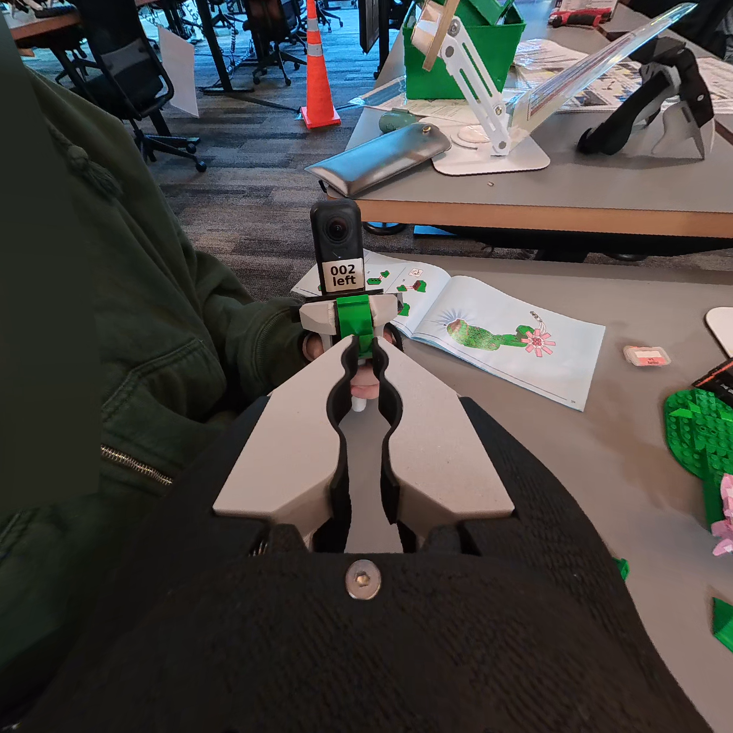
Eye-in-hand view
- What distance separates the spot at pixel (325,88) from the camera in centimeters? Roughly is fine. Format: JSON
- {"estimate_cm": 238}
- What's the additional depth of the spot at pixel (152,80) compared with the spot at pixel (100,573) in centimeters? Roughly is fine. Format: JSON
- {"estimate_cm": 175}
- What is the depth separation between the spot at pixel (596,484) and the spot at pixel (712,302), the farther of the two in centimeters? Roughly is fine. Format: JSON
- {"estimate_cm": 11}
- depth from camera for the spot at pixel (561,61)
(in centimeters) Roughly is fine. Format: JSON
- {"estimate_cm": 72}
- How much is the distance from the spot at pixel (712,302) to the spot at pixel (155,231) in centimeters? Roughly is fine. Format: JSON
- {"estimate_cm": 64}
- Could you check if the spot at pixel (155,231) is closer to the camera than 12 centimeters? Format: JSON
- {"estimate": false}
